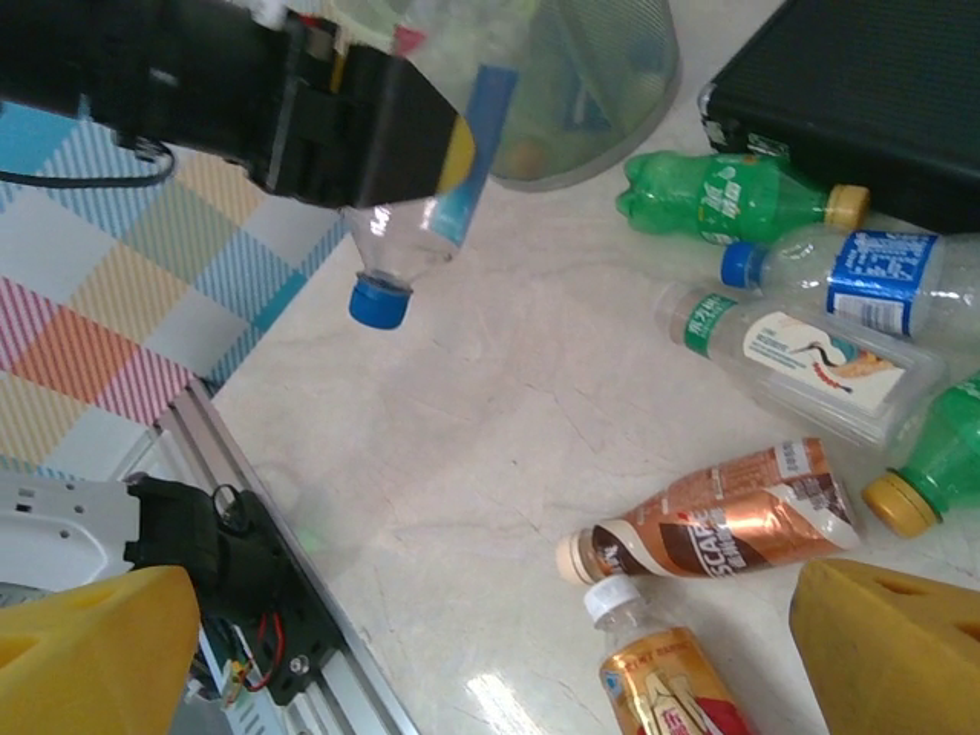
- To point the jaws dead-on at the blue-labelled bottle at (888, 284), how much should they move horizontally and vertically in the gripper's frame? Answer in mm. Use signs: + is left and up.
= (-213, -27)
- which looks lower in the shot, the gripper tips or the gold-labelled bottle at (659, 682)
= The gold-labelled bottle at (659, 682)
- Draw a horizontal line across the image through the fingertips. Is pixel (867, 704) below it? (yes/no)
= Yes
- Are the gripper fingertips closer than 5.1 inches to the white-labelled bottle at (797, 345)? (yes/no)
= No
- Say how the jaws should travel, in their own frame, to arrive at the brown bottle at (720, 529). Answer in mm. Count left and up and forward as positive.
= (-118, -135, 170)
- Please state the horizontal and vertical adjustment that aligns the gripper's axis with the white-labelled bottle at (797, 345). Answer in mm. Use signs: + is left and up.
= (-166, -58)
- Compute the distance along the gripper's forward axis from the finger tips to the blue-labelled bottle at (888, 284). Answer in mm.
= 237
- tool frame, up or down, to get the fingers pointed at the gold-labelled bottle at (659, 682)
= down
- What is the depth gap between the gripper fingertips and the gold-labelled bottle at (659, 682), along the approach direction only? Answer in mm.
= 123
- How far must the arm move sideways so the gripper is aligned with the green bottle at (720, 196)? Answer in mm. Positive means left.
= -152
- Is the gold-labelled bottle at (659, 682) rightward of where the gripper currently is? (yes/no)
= Yes
